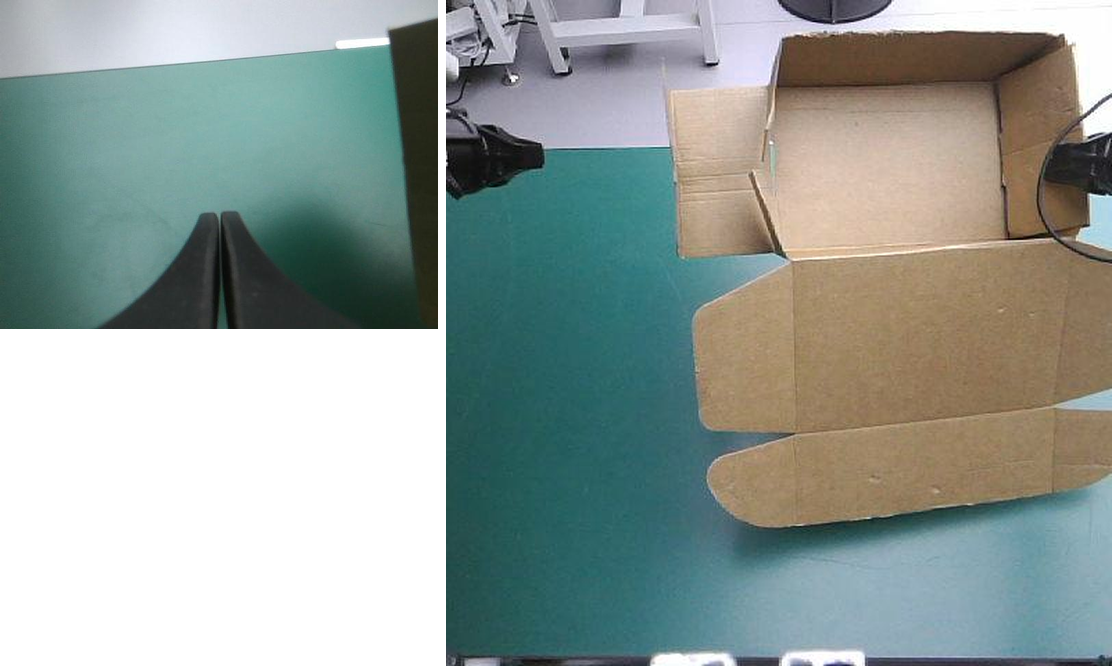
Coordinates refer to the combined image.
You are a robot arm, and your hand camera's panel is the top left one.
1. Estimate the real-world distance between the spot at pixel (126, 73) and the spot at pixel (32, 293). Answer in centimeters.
It's about 32.2 centimeters.
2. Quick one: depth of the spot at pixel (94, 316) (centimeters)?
The spot at pixel (94, 316) sits about 34.6 centimeters away.
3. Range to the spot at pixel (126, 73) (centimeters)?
Estimated at 52.5 centimeters.
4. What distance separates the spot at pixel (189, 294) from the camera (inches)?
Maybe 2.8 inches.
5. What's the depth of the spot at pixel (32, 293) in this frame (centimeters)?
34.3 centimeters from the camera.
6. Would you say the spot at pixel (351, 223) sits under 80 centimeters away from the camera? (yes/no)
Yes.
